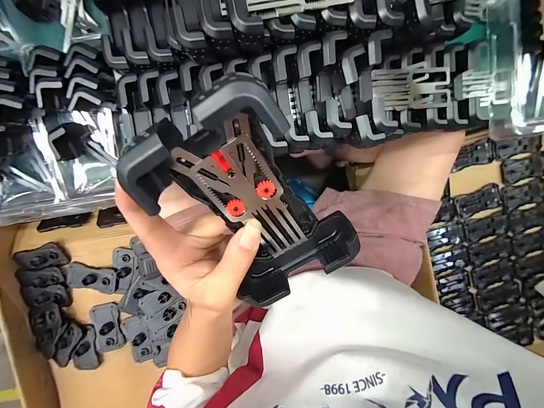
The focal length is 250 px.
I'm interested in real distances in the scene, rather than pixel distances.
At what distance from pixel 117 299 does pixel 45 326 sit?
181 mm

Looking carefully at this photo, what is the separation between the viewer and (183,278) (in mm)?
177

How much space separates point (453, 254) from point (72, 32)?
81.6 centimetres

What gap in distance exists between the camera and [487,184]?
0.59 metres

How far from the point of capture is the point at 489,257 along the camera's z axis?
0.61 m

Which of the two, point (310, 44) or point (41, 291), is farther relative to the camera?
point (41, 291)

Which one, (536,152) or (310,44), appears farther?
(536,152)

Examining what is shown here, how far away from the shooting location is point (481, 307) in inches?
24.75

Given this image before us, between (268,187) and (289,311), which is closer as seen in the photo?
(268,187)

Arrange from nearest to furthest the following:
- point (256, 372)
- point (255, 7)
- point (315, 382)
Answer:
1. point (255, 7)
2. point (315, 382)
3. point (256, 372)

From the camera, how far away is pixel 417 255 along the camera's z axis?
0.47m

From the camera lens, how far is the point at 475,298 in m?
0.62

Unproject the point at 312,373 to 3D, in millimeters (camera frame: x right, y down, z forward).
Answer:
(47, 195, 283)

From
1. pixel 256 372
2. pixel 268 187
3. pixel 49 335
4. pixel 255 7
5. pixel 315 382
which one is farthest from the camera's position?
pixel 49 335

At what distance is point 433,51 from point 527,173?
54.0cm

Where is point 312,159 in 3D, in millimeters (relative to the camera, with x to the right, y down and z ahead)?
(175, -194, 1068)

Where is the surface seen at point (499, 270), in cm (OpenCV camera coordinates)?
(57.2, 16.7, 61.8)

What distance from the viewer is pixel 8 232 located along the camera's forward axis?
1.822 ft

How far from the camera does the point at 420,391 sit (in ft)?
0.71

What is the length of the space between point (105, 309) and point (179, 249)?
56.0 centimetres

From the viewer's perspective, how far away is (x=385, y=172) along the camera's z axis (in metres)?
0.49

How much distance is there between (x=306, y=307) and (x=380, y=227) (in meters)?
0.21

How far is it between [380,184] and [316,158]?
23.12 inches
